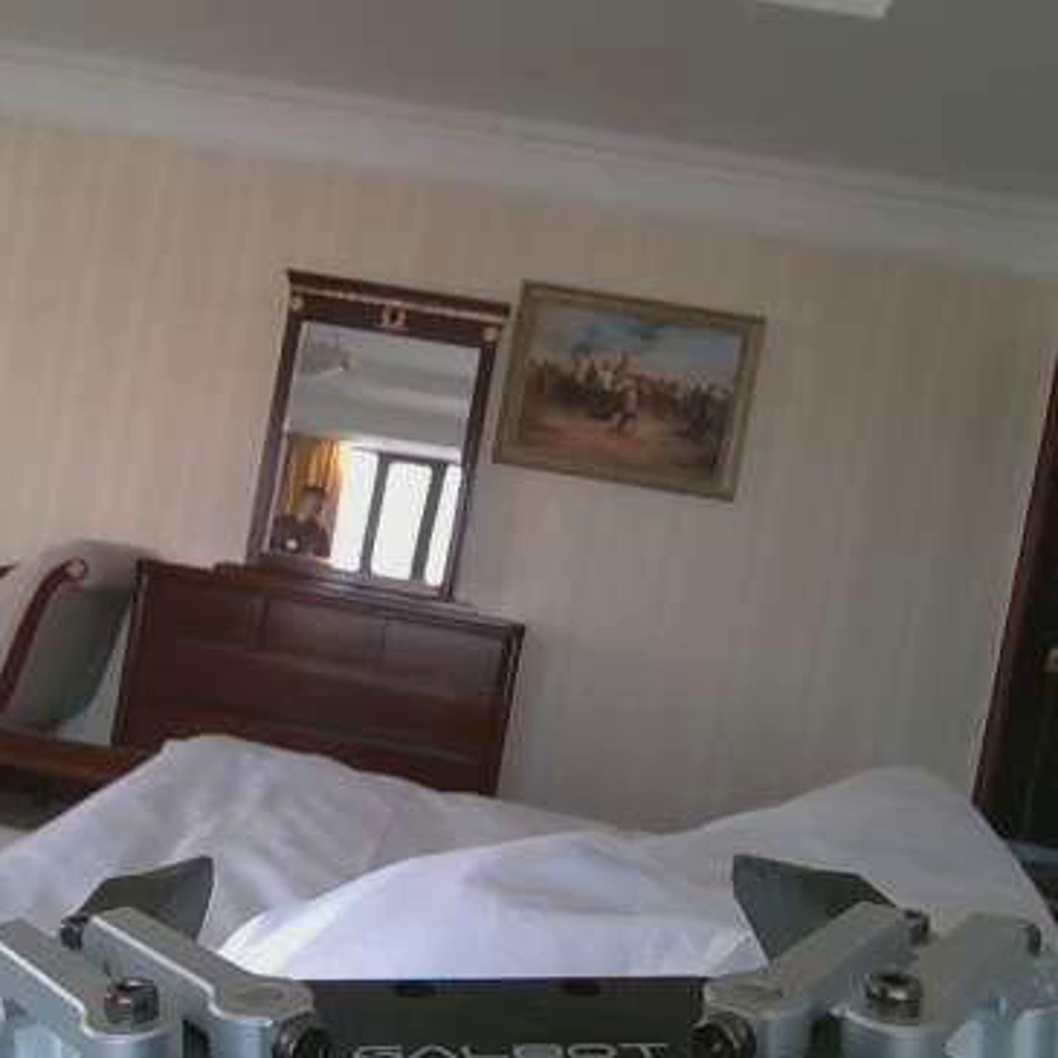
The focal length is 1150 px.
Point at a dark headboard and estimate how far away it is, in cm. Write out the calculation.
Pixel: (372, 682)
Endpoints: (128, 649), (510, 700)
Size in pixels = √((510 - 128)² + (700 - 649)²) = 385 px
Actual size ≈ 113.1 cm
Distance = focal length × actual size / size in pixels = 1150 × 113.1 / 385 = 337.8 cm
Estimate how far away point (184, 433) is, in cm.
381.5
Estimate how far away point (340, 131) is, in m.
3.777
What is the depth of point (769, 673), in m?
3.733
